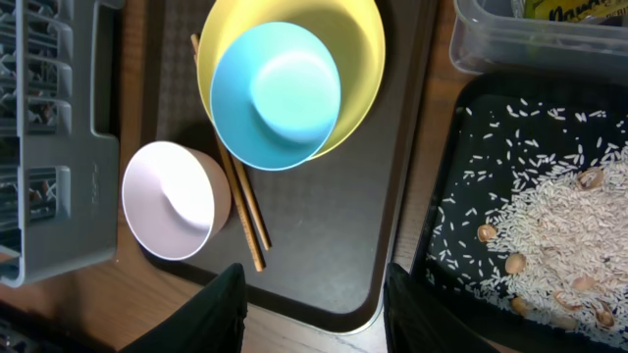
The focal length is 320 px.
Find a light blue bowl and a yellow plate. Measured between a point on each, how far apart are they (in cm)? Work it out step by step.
Light blue bowl: pixel (276, 83), depth ≈ 30.5 cm
Yellow plate: pixel (343, 21), depth ≈ 28.1 cm
Offset across the image ≈ 8.0 cm
Depth offset = 30.5 − 28.1 = 2.4 cm
Distance = √(offset across the image² + depth offset²) = √(8.0² + 2.4²) = 8.4 cm
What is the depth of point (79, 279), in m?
0.453
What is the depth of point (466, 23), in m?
0.165
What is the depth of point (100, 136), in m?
0.375
